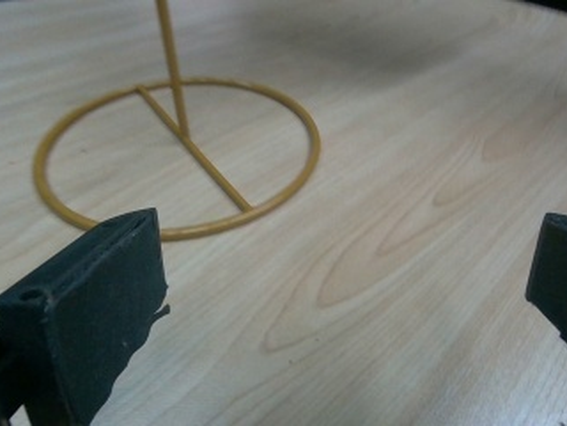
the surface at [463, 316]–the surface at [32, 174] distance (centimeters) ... 22
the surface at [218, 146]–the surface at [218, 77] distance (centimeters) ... 9
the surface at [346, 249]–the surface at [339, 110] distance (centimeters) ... 13
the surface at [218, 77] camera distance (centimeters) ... 30
